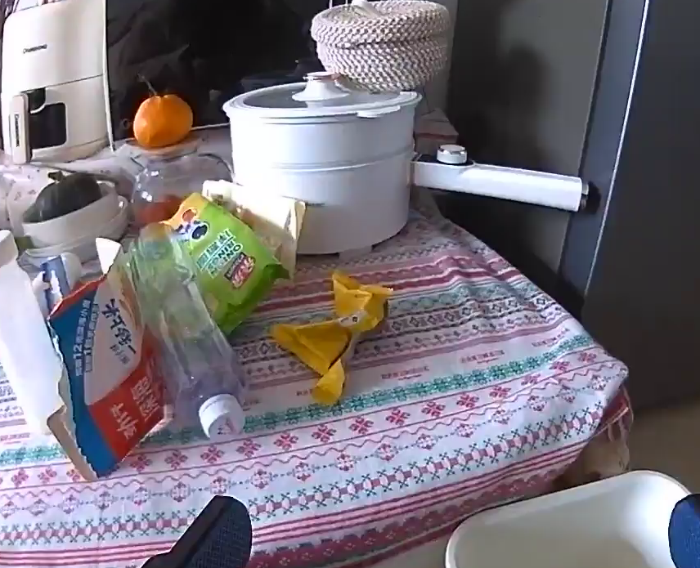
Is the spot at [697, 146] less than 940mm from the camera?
Yes.

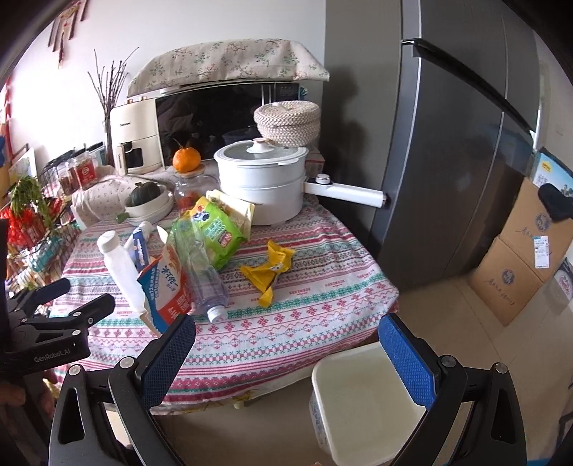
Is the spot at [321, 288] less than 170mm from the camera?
No.

